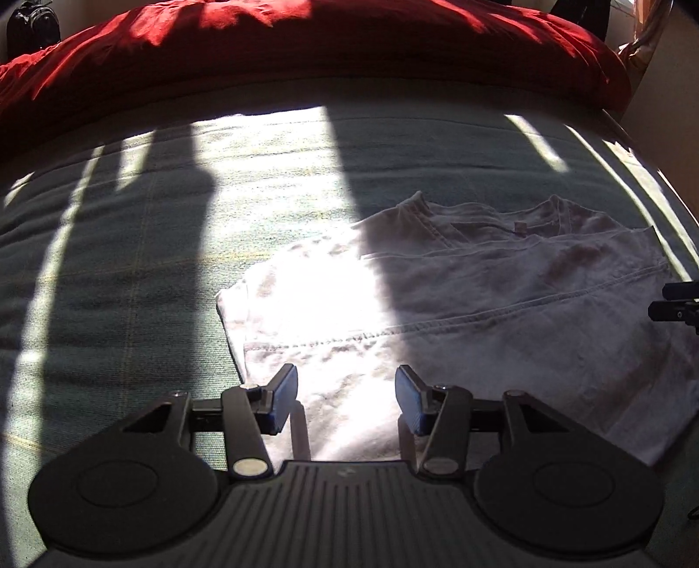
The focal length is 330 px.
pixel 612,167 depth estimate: 40.0 cm.
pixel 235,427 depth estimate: 7.5 cm.
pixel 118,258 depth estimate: 22.6 cm.
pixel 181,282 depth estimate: 21.9 cm.
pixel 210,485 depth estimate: 5.0 cm.
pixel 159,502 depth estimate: 4.3 cm.
